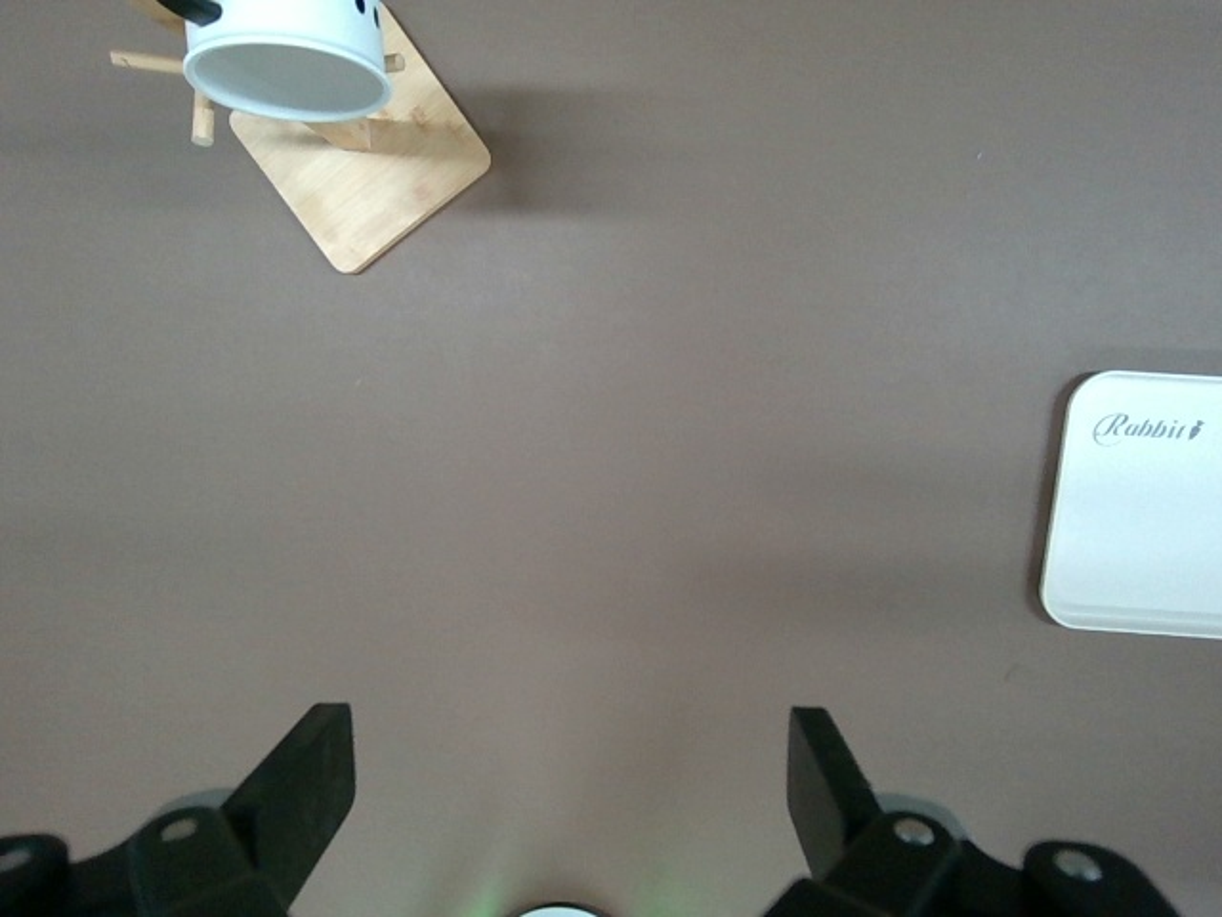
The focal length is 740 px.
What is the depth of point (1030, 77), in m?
0.579
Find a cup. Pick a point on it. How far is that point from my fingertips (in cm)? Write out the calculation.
Where the fingertips would meet: at (570, 746), depth: about 16.4 cm
Cup: at (289, 69), depth: about 35.4 cm
Forward = object depth - fingertip depth = 35.4 - 16.4 = 19.0 cm
Right of the fingertips: about -14.8 cm
Down from the fingertips: about -25.4 cm
Distance = sqrt(forward^2 + right^2 + down^2) = sqrt(19.0^2 + (-14.8)^2 + (-25.4)^2) = 35.0 cm
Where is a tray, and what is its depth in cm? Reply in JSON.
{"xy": [1144, 505], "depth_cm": 62.3}
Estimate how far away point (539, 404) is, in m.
0.632
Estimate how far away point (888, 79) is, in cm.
58.4
